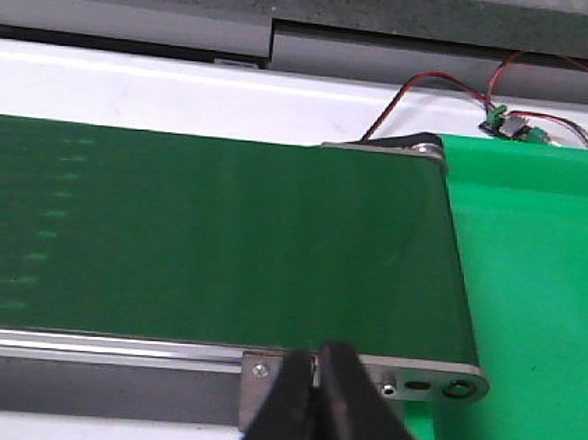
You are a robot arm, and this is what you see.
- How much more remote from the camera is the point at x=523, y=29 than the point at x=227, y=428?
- 17.8 cm
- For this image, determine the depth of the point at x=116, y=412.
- 34.8 cm
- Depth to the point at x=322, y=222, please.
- 36.8 cm
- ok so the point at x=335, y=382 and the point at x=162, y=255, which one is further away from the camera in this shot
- the point at x=162, y=255
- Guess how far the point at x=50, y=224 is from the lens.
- 34.6 cm
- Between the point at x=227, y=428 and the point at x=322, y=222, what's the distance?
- 11.7 cm
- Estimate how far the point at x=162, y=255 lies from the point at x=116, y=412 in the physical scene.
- 8.3 cm
